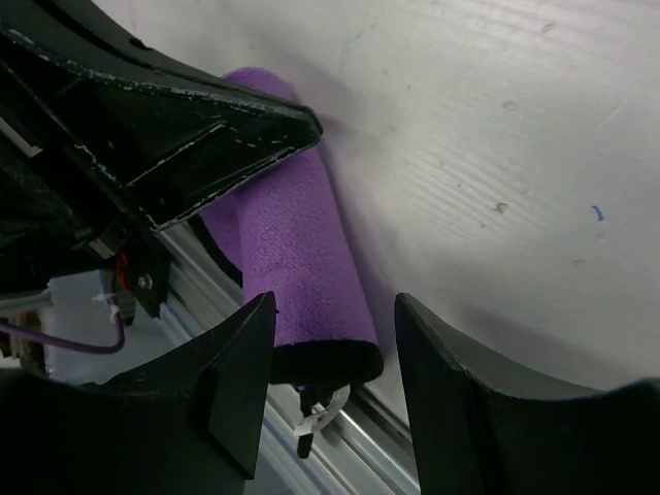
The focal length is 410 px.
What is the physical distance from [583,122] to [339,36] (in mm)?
112

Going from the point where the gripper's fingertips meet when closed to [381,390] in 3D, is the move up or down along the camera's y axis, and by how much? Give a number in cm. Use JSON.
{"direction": "down", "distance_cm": 5.2}

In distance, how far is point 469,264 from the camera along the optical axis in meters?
0.161

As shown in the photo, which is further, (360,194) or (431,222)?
(360,194)

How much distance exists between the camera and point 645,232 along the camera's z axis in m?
0.120

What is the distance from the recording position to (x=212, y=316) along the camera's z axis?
0.307 meters

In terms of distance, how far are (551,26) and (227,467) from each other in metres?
0.155

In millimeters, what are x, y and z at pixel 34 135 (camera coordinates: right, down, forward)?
(-106, -41, 140)

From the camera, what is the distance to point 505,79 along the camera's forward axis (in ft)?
0.456

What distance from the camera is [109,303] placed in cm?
46.3

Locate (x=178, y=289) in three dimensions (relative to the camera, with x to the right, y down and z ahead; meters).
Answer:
(-0.133, 0.030, 0.339)

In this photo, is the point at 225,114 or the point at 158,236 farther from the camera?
the point at 158,236

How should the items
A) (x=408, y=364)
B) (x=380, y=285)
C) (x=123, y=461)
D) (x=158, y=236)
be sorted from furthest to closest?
(x=158, y=236)
(x=380, y=285)
(x=408, y=364)
(x=123, y=461)

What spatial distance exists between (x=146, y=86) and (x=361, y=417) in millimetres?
184

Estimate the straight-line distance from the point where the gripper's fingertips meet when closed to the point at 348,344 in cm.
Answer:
2.3

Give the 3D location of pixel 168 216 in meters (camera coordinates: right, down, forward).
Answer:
(-0.073, -0.016, 0.173)

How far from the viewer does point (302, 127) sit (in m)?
0.159

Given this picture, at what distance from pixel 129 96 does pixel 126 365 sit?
0.396m

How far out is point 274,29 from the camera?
0.211 metres

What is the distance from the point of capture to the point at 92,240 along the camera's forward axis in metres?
0.160

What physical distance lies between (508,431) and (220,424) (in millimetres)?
56

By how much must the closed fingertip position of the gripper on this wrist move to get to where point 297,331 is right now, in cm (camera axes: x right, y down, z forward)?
(-1.5, 1.3, 1.3)

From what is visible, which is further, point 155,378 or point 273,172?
point 273,172

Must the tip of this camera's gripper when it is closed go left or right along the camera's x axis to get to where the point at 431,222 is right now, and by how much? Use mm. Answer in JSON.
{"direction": "right", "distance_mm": 40}

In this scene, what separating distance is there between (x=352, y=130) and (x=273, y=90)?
4.2cm

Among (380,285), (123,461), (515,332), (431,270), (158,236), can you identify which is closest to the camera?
(123,461)

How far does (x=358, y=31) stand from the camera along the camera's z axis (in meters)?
0.176
